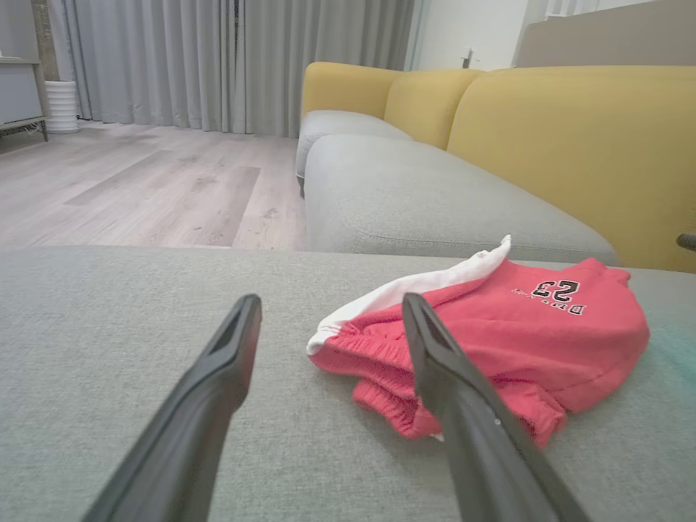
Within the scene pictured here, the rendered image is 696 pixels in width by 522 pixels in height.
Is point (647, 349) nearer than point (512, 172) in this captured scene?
Yes

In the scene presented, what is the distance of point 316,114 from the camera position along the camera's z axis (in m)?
2.331

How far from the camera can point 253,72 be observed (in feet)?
10.470

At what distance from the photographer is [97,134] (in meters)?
2.628

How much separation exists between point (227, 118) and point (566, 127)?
3102 mm

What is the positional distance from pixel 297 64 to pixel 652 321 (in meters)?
3.498

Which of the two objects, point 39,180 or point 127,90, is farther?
point 127,90

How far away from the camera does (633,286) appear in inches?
16.51

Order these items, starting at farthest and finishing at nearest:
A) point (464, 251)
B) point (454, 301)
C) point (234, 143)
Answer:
point (234, 143) > point (464, 251) > point (454, 301)

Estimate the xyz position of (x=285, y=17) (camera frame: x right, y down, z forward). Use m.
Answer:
(-0.540, -2.090, 3.057)

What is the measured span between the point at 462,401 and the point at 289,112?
3.649 metres

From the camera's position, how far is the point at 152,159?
6.987 feet

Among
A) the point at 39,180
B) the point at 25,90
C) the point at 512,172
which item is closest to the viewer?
the point at 512,172

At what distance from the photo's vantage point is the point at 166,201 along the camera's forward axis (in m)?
1.516

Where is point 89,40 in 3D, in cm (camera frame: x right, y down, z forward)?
(-220.3, -189.3, 288.7)

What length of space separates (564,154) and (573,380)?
88.4cm

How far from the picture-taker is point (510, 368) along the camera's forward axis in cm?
18.4

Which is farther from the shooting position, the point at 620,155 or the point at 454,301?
the point at 620,155

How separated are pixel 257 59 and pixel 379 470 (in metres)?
3.634

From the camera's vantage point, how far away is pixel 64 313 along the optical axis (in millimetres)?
246

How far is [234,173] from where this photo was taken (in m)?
2.048

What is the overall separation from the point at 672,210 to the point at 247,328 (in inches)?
32.79

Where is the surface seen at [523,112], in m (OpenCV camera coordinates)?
(0.526, -0.447, 1.098)
